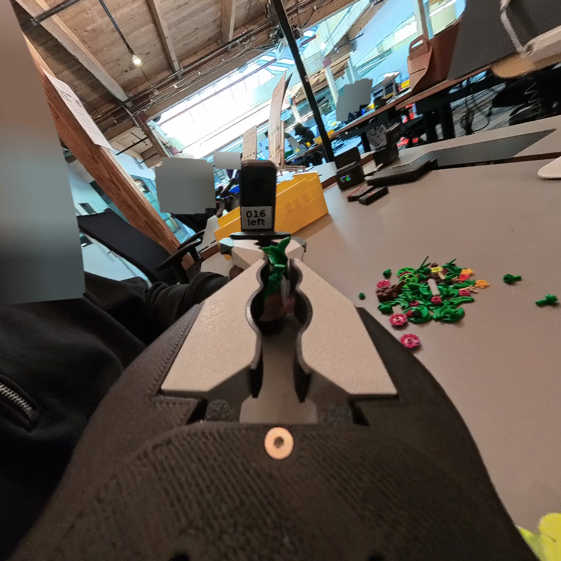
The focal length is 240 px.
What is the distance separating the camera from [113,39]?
3584mm

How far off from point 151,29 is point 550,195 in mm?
5808

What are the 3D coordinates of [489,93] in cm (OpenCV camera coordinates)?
(212.2, -189.7, 239.3)

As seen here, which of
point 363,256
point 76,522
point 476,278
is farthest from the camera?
point 363,256

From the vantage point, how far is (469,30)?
1.040 feet

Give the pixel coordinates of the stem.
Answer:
(274, 267)

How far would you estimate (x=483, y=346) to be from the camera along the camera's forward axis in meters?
0.169

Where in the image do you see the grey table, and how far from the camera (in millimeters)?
(455, 230), 293 millimeters

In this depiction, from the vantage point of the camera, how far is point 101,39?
3.471m

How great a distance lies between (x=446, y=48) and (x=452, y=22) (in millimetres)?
5150

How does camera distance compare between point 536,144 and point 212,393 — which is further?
point 536,144

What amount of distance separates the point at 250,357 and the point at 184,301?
331 millimetres

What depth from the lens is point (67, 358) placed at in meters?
0.228

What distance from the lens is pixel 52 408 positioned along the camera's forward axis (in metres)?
0.193

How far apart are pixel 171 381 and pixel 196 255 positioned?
5.457 ft

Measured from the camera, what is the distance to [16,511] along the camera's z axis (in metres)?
0.144

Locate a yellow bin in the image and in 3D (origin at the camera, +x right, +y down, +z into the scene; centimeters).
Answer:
[303,200], at (5.5, -19.0, 56.0)

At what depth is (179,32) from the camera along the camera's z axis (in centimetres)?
418.0

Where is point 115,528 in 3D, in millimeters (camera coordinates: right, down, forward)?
(-27, 41, 39)

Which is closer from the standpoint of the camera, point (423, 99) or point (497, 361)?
point (497, 361)
